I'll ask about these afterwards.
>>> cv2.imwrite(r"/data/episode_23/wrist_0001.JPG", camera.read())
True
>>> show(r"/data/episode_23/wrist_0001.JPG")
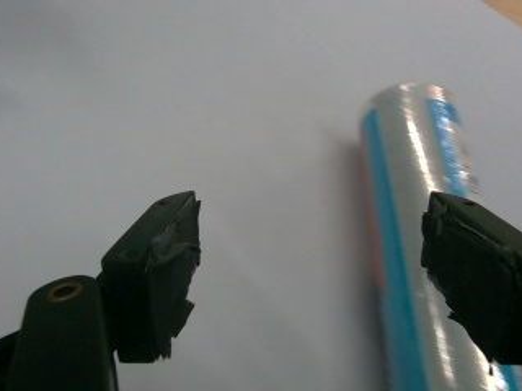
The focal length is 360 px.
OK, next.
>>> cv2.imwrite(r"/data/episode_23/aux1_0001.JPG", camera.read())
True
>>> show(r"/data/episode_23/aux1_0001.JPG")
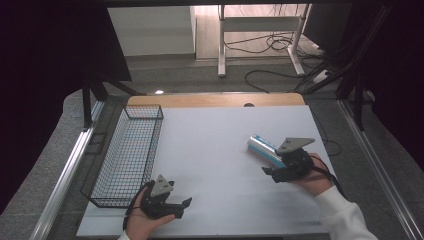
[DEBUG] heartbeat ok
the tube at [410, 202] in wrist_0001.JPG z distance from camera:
17.5 centimeters
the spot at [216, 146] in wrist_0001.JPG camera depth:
24.1 centimeters
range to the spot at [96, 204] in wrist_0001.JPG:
22.1 centimeters
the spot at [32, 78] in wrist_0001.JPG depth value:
25.8 centimeters
